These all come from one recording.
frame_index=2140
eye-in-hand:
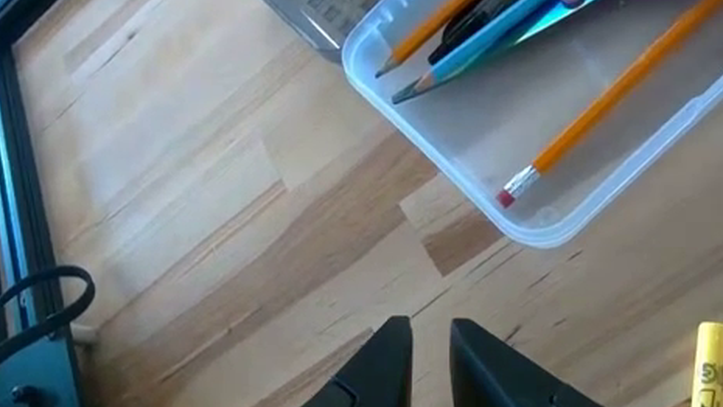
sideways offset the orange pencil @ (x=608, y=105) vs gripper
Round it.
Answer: Probably 8 centimeters to the right.
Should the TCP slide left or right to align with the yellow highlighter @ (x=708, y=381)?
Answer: That's right.
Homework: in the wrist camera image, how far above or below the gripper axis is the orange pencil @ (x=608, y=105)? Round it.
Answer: 4 centimeters up in the wrist view.
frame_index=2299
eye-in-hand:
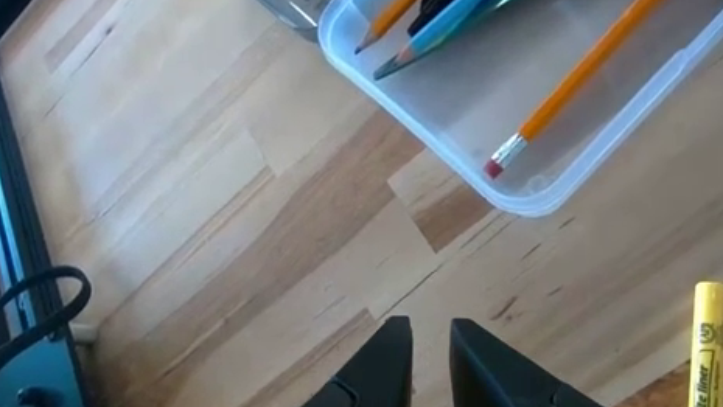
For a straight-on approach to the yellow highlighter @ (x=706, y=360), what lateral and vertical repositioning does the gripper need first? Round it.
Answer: Approximately 9 centimeters to the right and 3 centimeters down.
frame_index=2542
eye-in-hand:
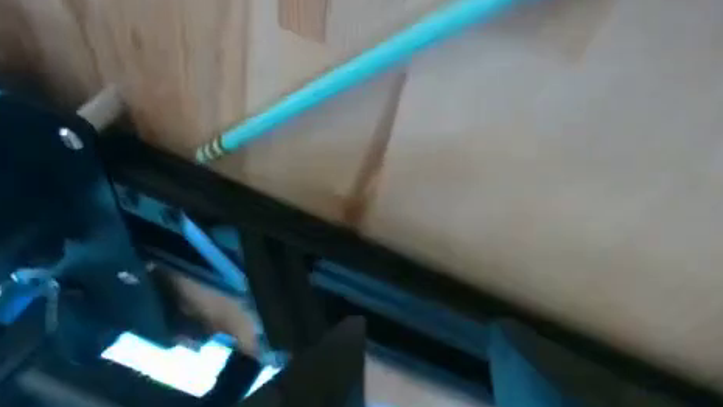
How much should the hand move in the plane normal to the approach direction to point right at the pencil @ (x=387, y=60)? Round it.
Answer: Correction is 1 centimeter to the left and 6 centimeters up.
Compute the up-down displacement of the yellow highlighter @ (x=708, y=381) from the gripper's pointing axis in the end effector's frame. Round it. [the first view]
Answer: 4 centimeters down.
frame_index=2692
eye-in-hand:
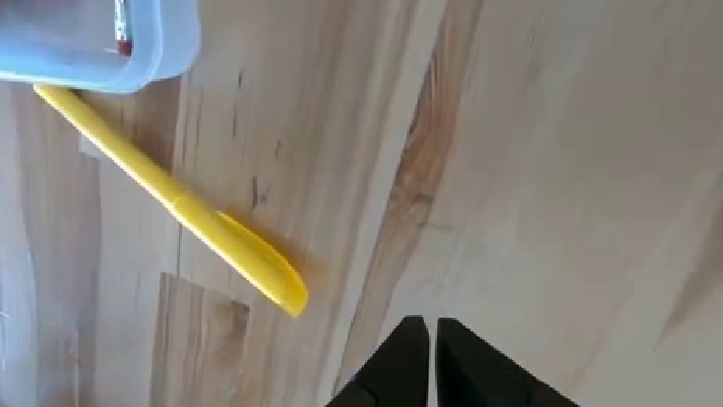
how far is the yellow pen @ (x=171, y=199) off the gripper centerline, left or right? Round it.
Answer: 10 centimeters to the left.
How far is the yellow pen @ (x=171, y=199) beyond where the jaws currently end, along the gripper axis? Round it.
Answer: Around 10 centimeters forward.
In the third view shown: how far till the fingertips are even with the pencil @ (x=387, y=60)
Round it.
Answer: 7 centimeters.
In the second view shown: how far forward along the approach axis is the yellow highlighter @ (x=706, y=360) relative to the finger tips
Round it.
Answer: Around 4 centimeters to go.
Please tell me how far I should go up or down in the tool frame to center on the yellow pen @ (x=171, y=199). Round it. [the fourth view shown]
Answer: Around 1 centimeter up, I think.
